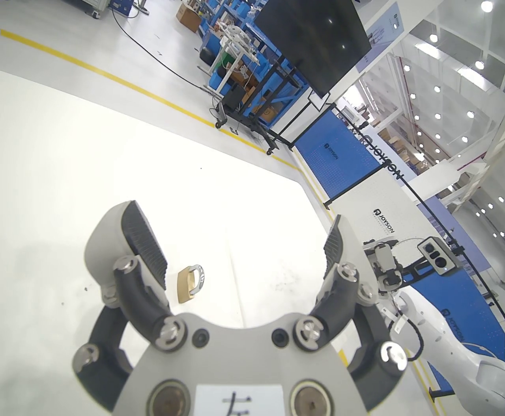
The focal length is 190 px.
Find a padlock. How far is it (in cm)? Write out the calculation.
Position in the image: (189, 283)
Endpoints: (190, 266), (190, 299)
Size in the image = 299 − 266 = 33 px
True size ≈ 4.4 cm
Distance from the camera = focal length × true size / size in the image = 190 × 4.4 / 33 = 25.3 cm
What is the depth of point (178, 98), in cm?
205.9
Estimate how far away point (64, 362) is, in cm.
16.2
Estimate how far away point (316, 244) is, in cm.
67.3
